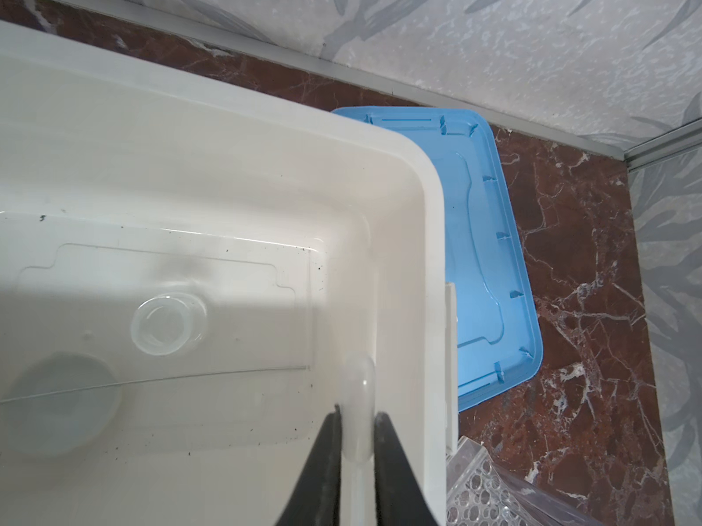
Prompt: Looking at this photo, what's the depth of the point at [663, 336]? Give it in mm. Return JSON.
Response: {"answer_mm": 514}

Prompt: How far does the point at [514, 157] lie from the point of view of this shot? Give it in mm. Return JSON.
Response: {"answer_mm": 432}

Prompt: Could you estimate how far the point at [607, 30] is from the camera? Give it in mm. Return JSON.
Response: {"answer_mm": 335}

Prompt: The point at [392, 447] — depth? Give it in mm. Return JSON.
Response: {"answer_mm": 76}

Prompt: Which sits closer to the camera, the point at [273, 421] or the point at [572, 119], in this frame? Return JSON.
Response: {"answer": "point at [273, 421]"}

